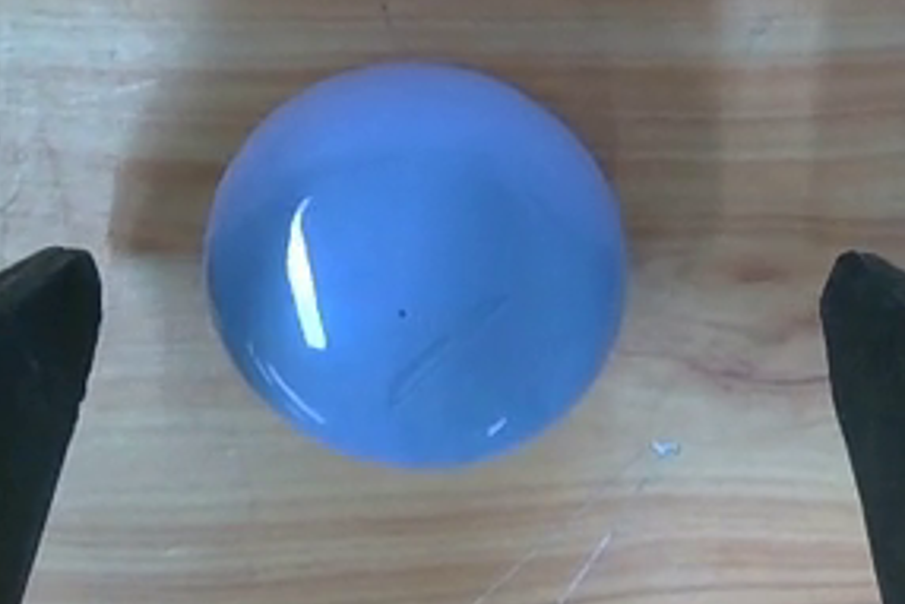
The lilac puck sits 134 millimeters from the camera.
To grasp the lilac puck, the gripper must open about 48 millimeters.
